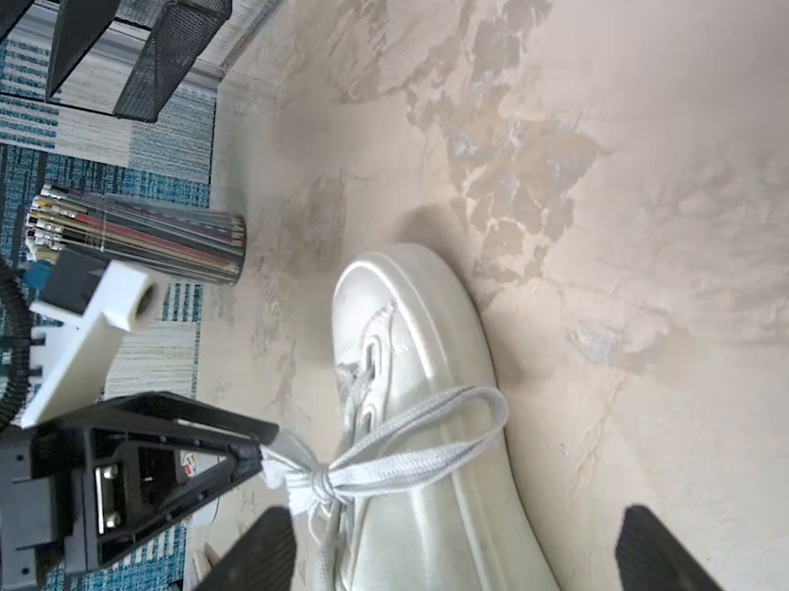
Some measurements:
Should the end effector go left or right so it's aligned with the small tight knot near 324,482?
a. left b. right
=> a
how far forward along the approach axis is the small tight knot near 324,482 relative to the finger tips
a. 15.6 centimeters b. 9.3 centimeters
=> b
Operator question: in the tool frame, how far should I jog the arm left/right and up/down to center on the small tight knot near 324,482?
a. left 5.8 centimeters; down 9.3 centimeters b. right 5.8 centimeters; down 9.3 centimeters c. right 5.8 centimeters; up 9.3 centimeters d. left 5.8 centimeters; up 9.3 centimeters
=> a
